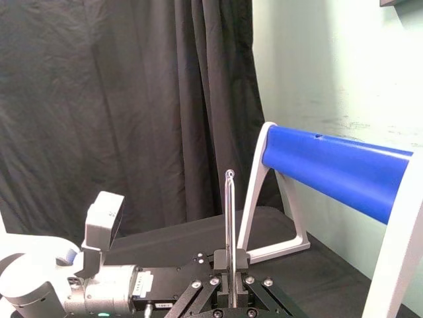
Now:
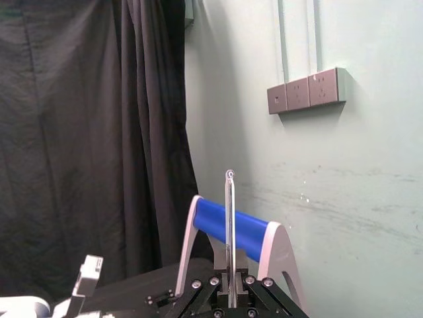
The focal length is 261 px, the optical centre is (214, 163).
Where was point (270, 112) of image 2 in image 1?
[382, 4]
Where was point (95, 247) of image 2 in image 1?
[155, 188]
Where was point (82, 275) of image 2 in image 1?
[87, 222]
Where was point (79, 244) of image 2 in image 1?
[140, 185]
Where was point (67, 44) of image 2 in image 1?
out of view
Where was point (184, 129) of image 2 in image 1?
[250, 51]
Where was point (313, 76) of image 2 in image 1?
out of view
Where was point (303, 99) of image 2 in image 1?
out of view
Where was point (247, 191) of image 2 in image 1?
[330, 128]
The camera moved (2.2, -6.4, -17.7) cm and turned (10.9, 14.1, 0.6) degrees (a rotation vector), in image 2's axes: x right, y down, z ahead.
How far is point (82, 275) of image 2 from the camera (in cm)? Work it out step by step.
Same point in image 1: (87, 222)
Lens distortion: small
With the camera's turn undone = (87, 222) rotated by (-10.9, -14.1, -0.6) degrees = (-19, 296)
Parallax in x = -19 - 82 = -101 px
Pixels from centre = -19 - 214 = -233 px
Depth = (focal length · move right - pixels from centre · move ahead) / parallax = (261 · 2.2 - (-233) · (-17.7)) / (-101) = (574.2 - 4124.1) / (-101) = -3549.9 / (-101) = 35.1 cm
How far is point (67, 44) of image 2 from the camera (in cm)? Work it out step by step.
Same point in image 1: out of view, so can't triangulate
Depth by eye ≈ 116.4 cm
